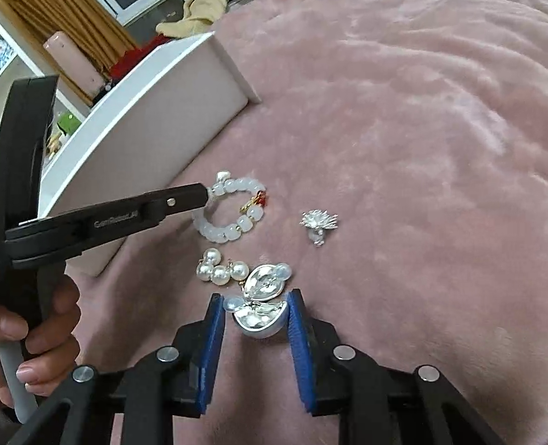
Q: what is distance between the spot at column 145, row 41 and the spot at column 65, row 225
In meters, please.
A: 2.407m
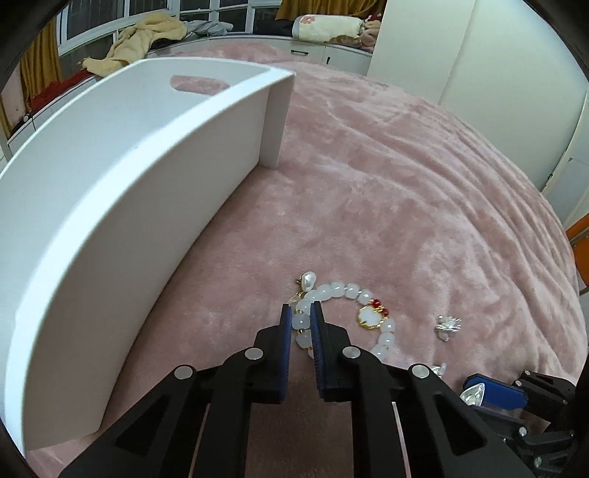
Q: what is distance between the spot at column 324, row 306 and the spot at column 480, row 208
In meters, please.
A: 0.252m
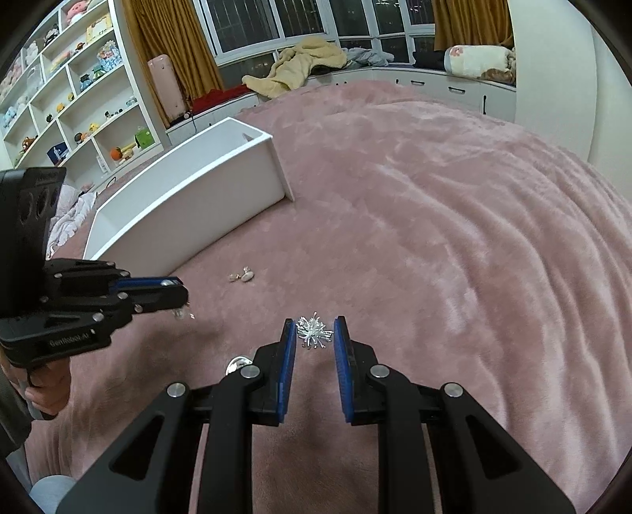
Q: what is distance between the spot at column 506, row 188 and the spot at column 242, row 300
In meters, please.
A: 0.334m
